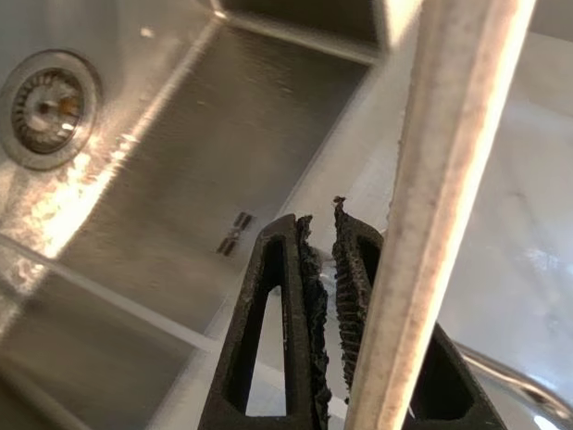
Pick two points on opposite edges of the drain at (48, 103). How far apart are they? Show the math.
Physical size ~ 11.3 cm
Edges: (39, 168), (56, 50)
Size in the image = sqrt((56 - 39)**2 + (168 - 50)**2) = 119 px
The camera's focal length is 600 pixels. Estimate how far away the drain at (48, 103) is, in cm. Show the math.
Distance from the camera = focal length * physical size / size in the image = 600 * 11.3 / 119 = 57.0 cm
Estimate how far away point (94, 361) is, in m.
0.582
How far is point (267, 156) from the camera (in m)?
0.631
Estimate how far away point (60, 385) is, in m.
0.579
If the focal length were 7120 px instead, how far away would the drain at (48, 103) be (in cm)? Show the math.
Distance from the camera = focal length * physical size / size in the image = 7120 * 11.3 / 119 = 676.1 cm
